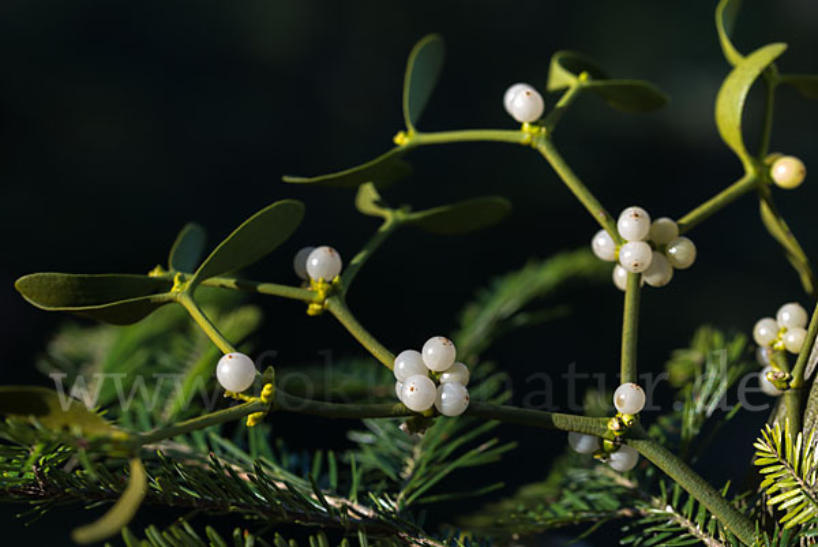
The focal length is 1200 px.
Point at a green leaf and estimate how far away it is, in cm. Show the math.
Pixel: (97, 295)
Edges: (14, 285), (172, 299)
Span in the image = √((172 − 14)² + (299 − 285)²) = 159 px
Real span ≈ 3.3 cm
Depth = focal length × real span / span in the image = 1200 × 3.3 / 159 = 24.9 cm
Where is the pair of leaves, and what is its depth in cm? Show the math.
Pixel: (160, 289)
Edges: (32, 303), (301, 218)
Span in the image = √((301 − 32)² + (303 − 218)²) = 282 px
Real span ≈ 5.9 cm
Depth = focal length × real span / span in the image = 1200 × 5.9 / 282 = 25.1 cm
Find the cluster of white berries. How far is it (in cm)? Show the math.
Pixel: (645, 248)
Edges: (591, 240), (694, 255)
Span in the image = √((694 − 591)² + (255 − 240)²) = 104 px
Real span ≈ 2.4 cm
Depth = focal length × real span / span in the image = 1200 × 2.4 / 104 = 27.7 cm
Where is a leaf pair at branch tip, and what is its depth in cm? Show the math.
Pixel: (439, 214)
Edges: (356, 206), (503, 217)
Span in the image = √((503 − 356)² + (217 − 206)²) = 147 px
Real span ≈ 3.9 cm
Depth = focal length × real span / span in the image = 1200 × 3.9 / 147 = 31.8 cm
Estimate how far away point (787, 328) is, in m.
0.278
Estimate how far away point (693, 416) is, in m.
0.303
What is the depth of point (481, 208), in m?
0.312
